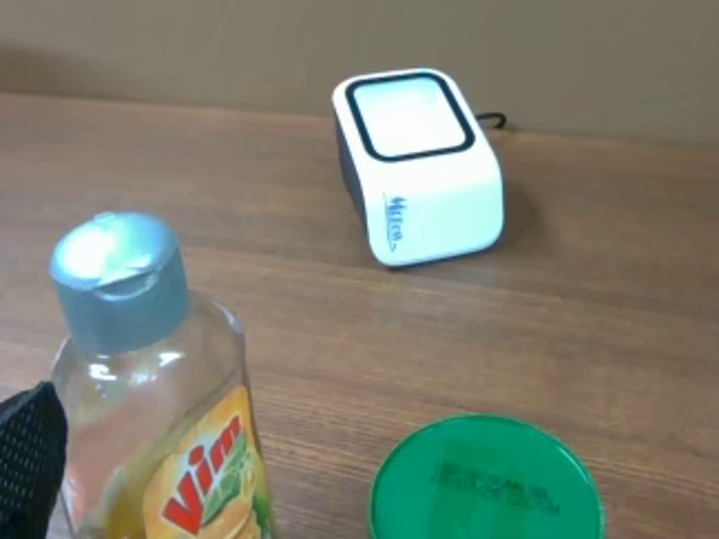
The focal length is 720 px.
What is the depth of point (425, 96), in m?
0.49
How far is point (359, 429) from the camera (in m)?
0.34
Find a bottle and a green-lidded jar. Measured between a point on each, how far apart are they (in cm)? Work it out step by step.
Bottle: at (164, 489), depth ≈ 19.2 cm
Green-lidded jar: at (485, 498), depth ≈ 20.2 cm
Difference across the image ≈ 8.8 cm
Depth difference = 20.2 − 19.2 = 1.0 cm
Distance = √(difference across the image² + depth difference²) = √(8.8² + 1.0²) = 8.9 cm
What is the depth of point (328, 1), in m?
0.63
